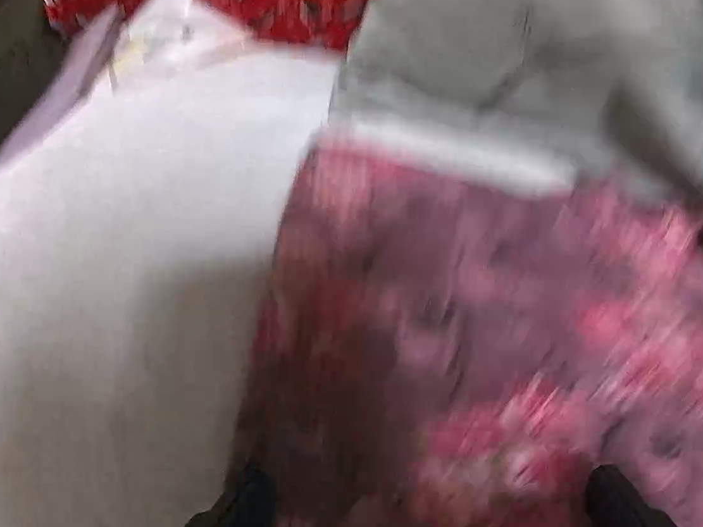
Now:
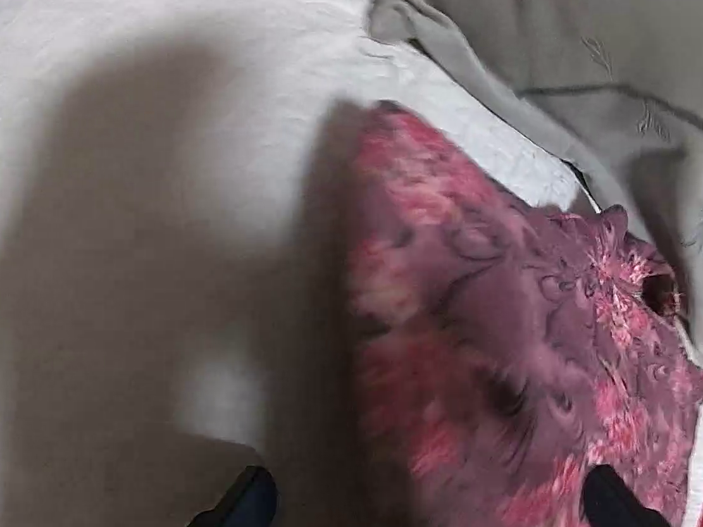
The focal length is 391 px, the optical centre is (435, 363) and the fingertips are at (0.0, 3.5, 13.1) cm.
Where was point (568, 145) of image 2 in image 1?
[542, 134]
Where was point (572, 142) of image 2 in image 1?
[545, 129]
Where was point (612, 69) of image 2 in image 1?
[529, 36]
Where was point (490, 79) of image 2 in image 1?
[445, 106]
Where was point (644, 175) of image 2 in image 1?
[622, 127]
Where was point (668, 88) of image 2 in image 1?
[564, 24]
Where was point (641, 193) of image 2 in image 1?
[634, 148]
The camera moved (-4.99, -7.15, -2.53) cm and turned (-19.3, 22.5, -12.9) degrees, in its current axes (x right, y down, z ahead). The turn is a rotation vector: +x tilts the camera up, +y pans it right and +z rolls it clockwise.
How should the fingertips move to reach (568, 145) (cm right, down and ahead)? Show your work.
Same point in image 1: (542, 134)
Lens distortion: significant, but it mostly cancels in the depth
With the camera's turn undone = (542, 134) rotated by (19.3, -22.5, 12.9) degrees = (470, -47)
Disparity in y = -47 - 145 = -192 px
Pixels from centre = -47 - 363 = -410 px
Depth = (focal length * move down - pixels from centre * move ahead) / disparity = (391 * (-7.15) - (-410) * (-2.53)) / (-192) = (-2795.65 - 1037.3) / (-192) = -3832.95 / (-192) = 20.0 cm
Right of the camera ≈ 8.1 cm
Down from the camera ≈ -13.2 cm
From the fingertips = (right, down, depth) - fingertips = (8.1, -13.2, 20.0) - (0.0, 3.5, 13.1) = (8.1, -16.7, 6.9) cm
If I closed now, would that point be between the fingertips? no
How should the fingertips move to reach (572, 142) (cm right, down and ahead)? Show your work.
Same point in image 1: (545, 129)
Lens distortion: significant, but it mostly cancels in the depth
With the camera's turn undone = (545, 129) rotated by (19.3, -22.5, 12.9) degrees = (475, -53)
Disparity in y = -53 - 142 = -195 px
Pixels from centre = -53 - 363 = -416 px
Depth = (focal length * move down - pixels from centre * move ahead) / disparity = (391 * (-7.15) - (-416) * (-2.53)) / (-195) = (-2795.65 - 1052.48) / (-195) = -3848.13 / (-195) = 19.7 cm
Right of the camera ≈ 8.3 cm
Down from the camera ≈ -13.3 cm
From the fingertips = (right, down, depth) - fingertips = (8.3, -13.3, 19.7) - (0.0, 3.5, 13.1) = (8.3, -16.8, 6.6) cm
If I closed now, would that point be between the fingertips? no
